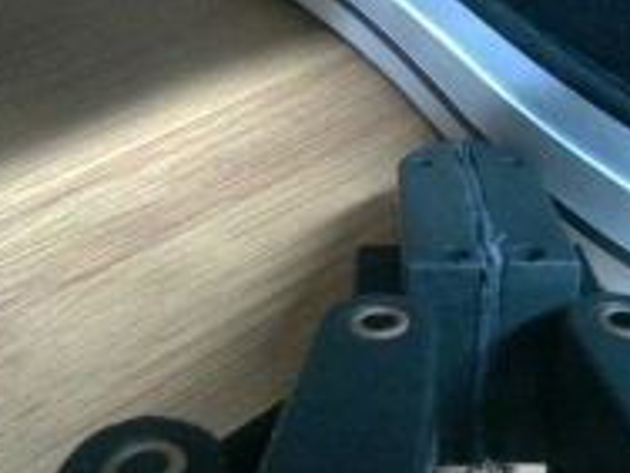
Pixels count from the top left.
Prompt: Please compute the straight-line distance between pixel <185, 206> and pixel <179, 199>. Answer in centimeters. Number only.
Response: 0.2

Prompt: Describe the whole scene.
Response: Dark gripper parts with metal-ringed holes fill the lower part of the view, and a rough seam runs down the middle piece. Behind them is a wood-grain surface with a band of light and shadow across it. A curved, shiny silver-grey band crosses the upper right, with a dark area beyond it.

Prompt: Can you estimate how far the point at <618, 186> is from pixel <574, 360> (centimeters)? Number only.
Response: 3.5

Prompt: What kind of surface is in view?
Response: A light brown wood-grain surface.

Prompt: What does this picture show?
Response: It shows a dark gripper over a wood-grain surface, next to a curved silver-grey edge with something dark beyond it.

Prompt: What distance is there between pixel <226, 286> and pixel <236, 350> (centimeters)? Number only.
Response: 1.1

